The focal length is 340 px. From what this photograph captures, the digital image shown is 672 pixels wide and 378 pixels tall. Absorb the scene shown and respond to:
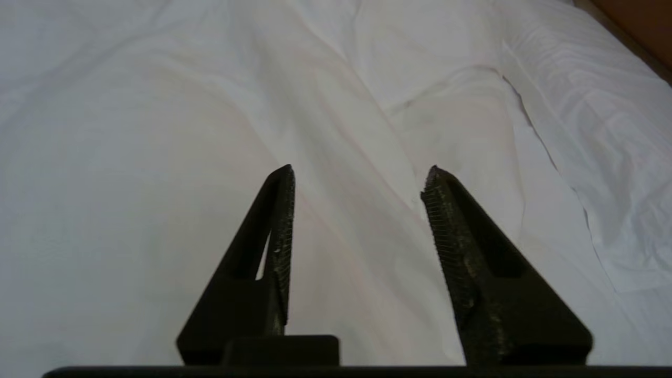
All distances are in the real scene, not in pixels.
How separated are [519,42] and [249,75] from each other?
64.5 cm

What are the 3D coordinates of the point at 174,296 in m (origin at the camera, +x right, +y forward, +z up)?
(-0.095, 0.196, -0.062)

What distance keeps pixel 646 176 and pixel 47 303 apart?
2.295 ft

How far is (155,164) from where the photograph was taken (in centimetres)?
23.1

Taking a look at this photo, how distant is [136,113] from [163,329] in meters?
0.161

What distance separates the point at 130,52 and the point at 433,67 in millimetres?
335

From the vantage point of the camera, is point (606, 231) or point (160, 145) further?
point (606, 231)

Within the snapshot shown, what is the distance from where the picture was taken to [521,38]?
71.0cm

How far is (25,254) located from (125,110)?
0.121 m

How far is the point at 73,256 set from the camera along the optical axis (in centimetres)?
18.3

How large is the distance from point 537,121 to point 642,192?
8.26 inches

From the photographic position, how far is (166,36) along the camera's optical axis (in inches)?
12.70

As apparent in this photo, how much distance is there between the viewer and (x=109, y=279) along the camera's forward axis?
18.6 cm

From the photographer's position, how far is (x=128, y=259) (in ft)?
0.637

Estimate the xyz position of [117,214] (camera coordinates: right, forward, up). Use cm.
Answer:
(-13.2, 20.2, -1.4)

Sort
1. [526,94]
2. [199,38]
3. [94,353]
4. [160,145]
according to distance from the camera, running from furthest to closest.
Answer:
[526,94] → [199,38] → [160,145] → [94,353]

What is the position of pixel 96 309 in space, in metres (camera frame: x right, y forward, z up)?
(-0.128, 0.178, -0.063)

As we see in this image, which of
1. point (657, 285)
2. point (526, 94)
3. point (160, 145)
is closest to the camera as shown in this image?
point (160, 145)

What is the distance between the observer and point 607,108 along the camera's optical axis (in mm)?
576

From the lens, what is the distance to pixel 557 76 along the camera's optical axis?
63.7 cm

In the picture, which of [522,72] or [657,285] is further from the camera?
[522,72]

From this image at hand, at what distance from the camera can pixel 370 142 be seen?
1.033 ft

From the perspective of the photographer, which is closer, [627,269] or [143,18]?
[143,18]
